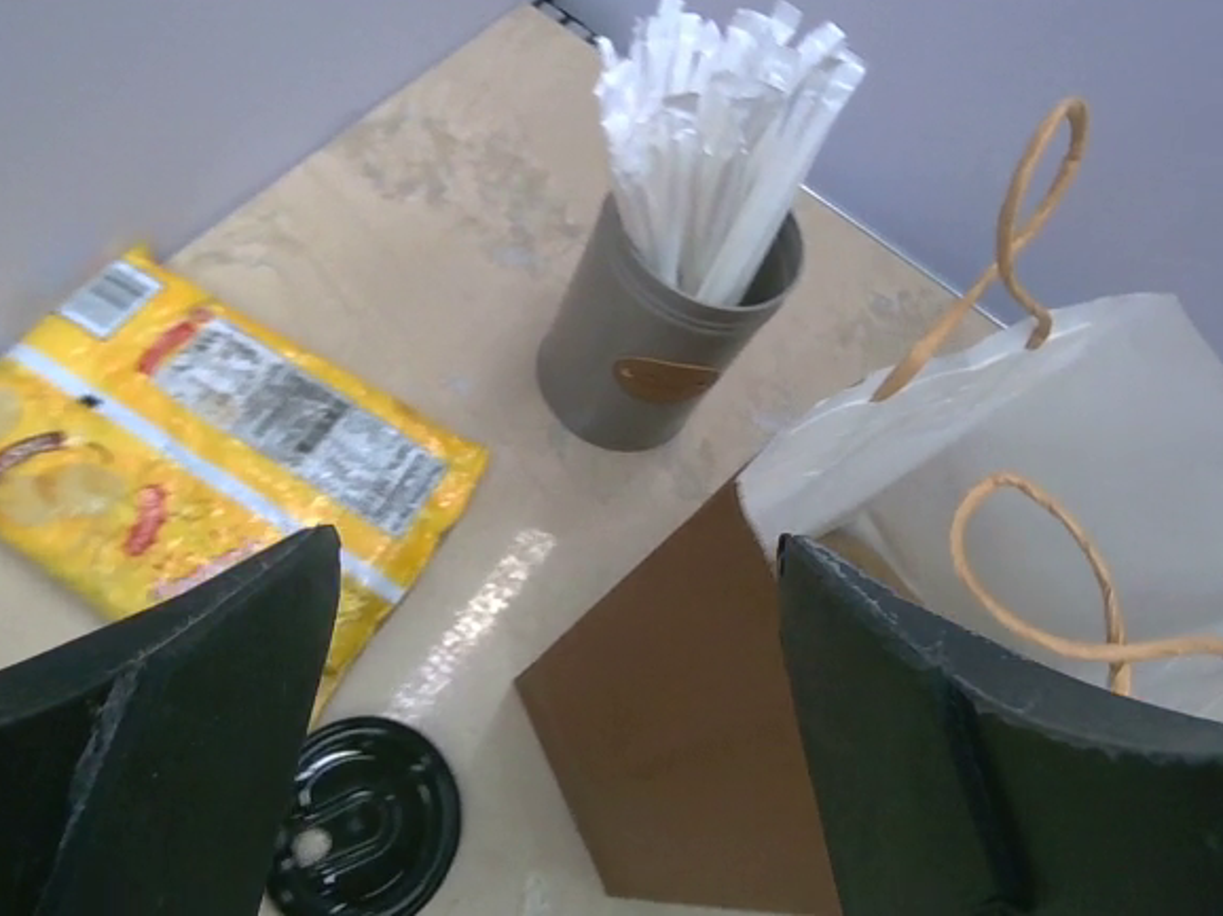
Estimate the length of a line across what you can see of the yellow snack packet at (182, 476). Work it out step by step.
True size ≈ 15.9 cm
Opposite edges: (105, 611), (266, 331)
Size in pixels = √((266 - 105)² + (611 - 331)²) = 323 px
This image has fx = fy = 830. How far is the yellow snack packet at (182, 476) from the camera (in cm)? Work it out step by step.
Distance from the camera = focal length × true size / size in pixels = 830 × 15.9 / 323 = 40.9 cm
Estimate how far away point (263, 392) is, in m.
0.431
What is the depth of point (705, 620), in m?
0.234
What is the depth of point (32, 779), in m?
0.067
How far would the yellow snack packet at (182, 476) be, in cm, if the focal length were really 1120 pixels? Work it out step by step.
Distance from the camera = focal length × true size / size in pixels = 1120 × 15.9 / 323 = 55.1 cm
